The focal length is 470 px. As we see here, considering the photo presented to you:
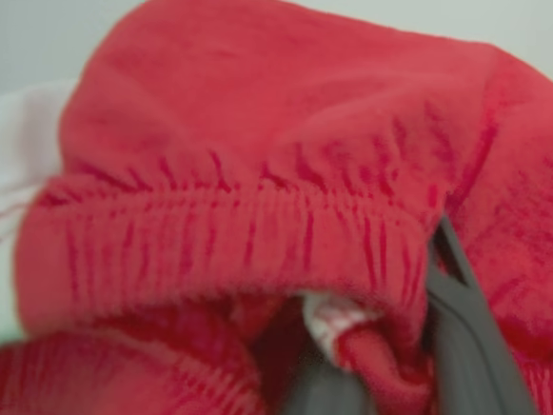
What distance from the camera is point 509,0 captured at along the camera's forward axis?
613 mm

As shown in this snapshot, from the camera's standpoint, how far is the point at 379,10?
57.8 cm

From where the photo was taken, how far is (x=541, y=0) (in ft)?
2.046

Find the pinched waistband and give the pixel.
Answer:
[217, 235]

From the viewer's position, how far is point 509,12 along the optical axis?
620 mm

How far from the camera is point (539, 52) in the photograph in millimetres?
656

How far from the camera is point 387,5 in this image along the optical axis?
0.579 metres

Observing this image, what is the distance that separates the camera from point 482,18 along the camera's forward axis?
0.614 m
